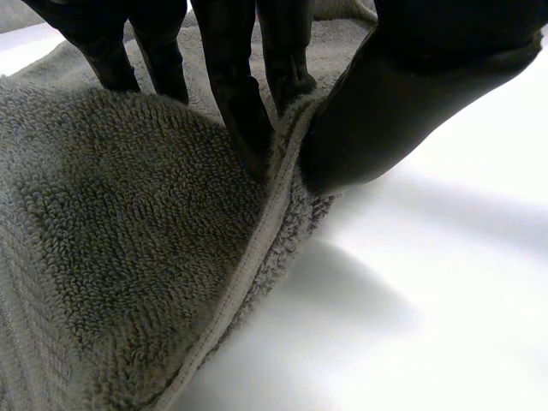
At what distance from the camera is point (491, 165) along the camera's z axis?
0.598 feet

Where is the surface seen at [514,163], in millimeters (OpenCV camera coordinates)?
(131, -25, 182)

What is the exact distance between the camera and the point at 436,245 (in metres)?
0.16

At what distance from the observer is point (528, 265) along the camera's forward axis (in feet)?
0.49

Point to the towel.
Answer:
(129, 241)

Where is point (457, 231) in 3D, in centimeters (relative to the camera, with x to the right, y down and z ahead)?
(8.9, 1.1, 16.2)

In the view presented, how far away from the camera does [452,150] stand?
193 millimetres

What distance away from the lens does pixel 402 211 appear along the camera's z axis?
17.1 centimetres

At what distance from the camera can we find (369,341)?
0.451 ft

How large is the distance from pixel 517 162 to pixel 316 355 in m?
0.15

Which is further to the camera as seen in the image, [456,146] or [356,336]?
[456,146]

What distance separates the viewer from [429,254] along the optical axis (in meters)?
0.16

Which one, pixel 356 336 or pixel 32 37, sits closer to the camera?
pixel 356 336

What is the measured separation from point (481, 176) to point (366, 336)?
109mm

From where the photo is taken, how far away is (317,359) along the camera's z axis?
0.14 m

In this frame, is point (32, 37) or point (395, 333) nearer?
point (395, 333)

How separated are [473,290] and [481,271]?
0.035 ft

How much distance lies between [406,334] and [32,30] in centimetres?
71.9
